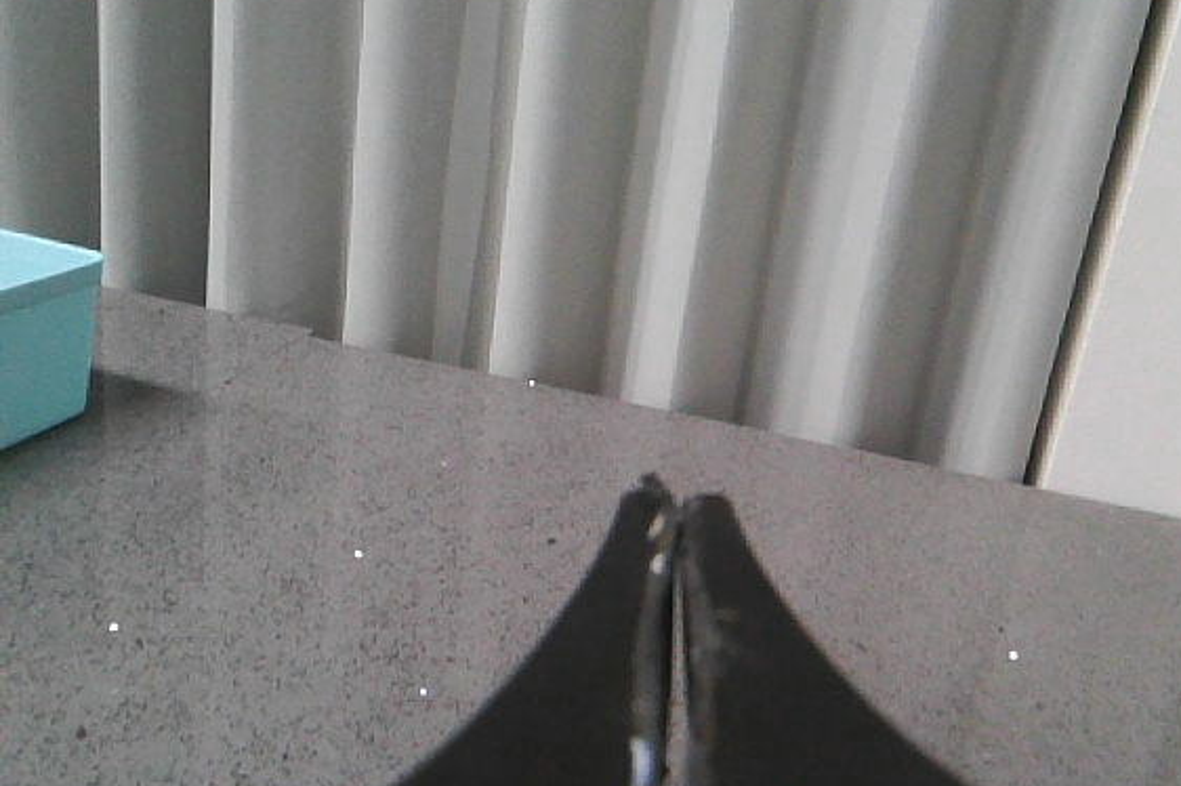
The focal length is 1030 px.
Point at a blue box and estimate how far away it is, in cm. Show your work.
Pixel: (49, 278)
Edges: (51, 242), (51, 425)
Span in the image = 425 - 242 = 183 px
Physical span: about 11.1 cm
Distance from the camera = focal length * physical span / span in the image = 1030 * 11.1 / 183 = 62.5 cm
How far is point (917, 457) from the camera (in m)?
0.780
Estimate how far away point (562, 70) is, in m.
0.727
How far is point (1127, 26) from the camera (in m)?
0.655
